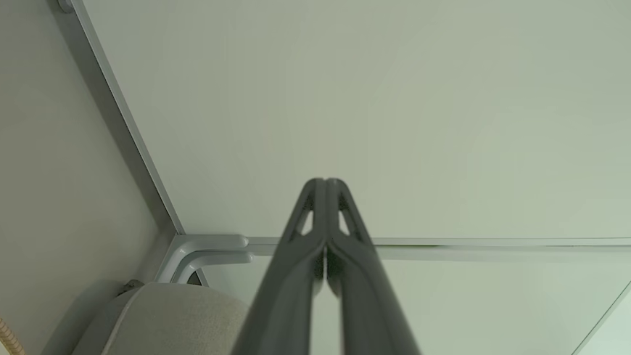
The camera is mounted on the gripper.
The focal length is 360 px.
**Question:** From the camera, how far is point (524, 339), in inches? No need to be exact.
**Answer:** 40 inches

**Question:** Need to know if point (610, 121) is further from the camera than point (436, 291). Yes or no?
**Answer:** No

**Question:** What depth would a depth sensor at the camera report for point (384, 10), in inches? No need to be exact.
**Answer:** 22 inches

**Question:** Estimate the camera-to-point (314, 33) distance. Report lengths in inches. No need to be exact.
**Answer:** 23 inches

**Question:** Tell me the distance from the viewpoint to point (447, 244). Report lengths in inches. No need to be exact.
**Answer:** 32 inches

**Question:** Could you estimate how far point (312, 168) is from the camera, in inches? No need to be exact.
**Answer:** 29 inches

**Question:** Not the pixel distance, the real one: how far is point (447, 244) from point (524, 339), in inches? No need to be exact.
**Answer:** 19 inches

